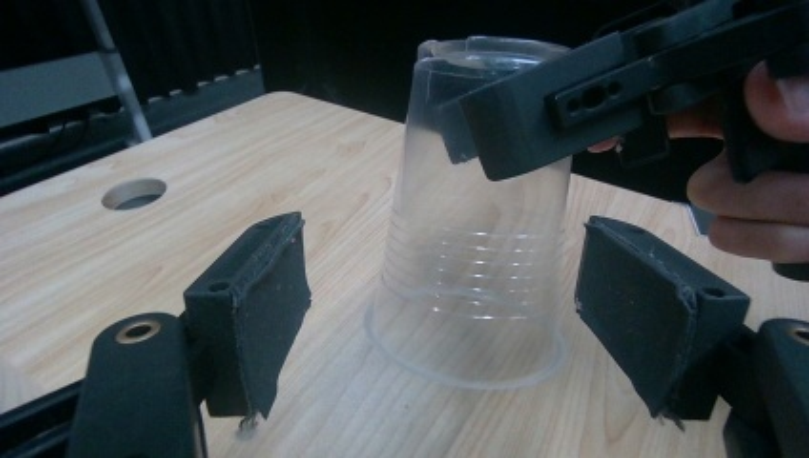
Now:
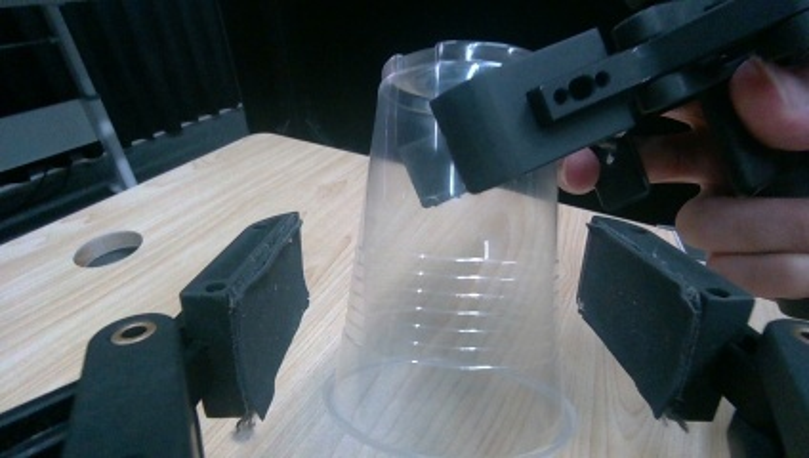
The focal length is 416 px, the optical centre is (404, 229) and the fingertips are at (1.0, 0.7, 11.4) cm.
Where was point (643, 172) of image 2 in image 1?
[666, 135]
